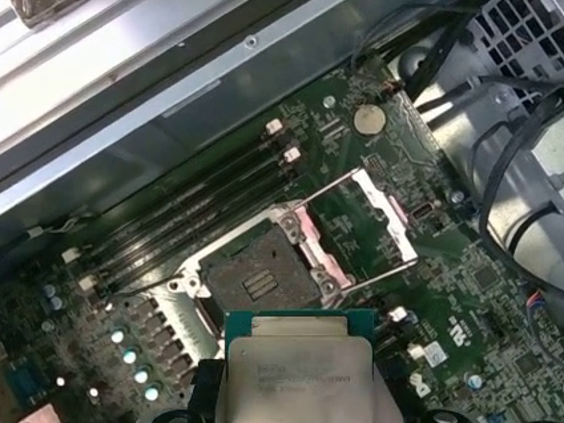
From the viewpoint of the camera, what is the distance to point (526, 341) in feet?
1.10

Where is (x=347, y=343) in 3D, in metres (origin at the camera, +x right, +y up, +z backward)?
(0.020, -0.039, -0.160)

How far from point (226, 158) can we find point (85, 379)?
0.539 feet

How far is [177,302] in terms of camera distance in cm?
33.4

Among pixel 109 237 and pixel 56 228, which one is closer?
pixel 56 228

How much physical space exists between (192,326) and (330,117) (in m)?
0.16

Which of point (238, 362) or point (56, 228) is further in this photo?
point (56, 228)

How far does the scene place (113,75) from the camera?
358 millimetres

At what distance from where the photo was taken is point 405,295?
0.34 meters

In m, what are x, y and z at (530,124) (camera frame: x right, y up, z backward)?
(0.125, 0.044, -0.266)

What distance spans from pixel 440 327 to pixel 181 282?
0.16 metres

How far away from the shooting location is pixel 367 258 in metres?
0.34

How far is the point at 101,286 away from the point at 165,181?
0.07 metres

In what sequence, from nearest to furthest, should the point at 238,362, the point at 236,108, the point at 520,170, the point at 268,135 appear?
the point at 238,362 → the point at 236,108 → the point at 268,135 → the point at 520,170

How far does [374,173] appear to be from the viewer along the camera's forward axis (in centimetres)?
33.7

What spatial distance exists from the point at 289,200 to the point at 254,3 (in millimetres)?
164

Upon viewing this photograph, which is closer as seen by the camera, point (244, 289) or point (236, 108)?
point (236, 108)

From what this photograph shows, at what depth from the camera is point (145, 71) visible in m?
0.19

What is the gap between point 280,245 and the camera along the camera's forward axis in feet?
1.09

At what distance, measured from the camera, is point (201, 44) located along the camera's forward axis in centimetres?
18.7

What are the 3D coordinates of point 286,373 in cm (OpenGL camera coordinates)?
(0.1, -4.7, -15.8)

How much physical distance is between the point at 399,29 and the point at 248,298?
0.20 meters

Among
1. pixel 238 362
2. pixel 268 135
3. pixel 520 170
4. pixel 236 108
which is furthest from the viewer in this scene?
pixel 520 170
